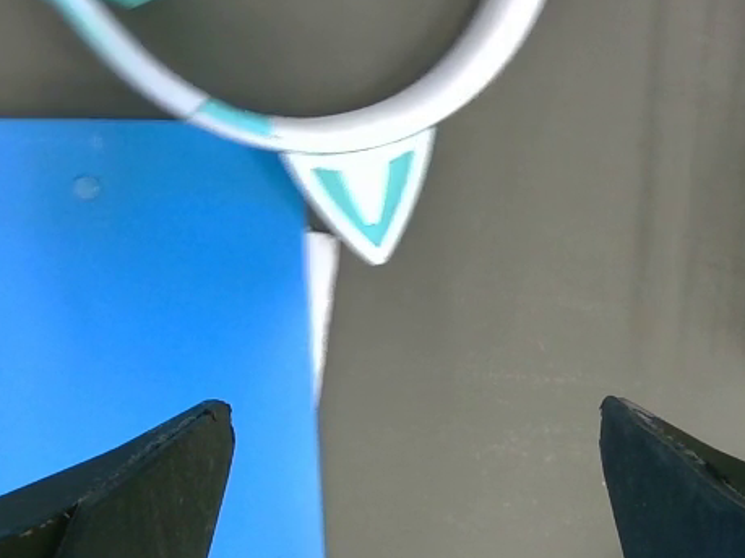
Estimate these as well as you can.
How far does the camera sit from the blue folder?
It's about 223 mm away.
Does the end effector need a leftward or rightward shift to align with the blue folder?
Left!
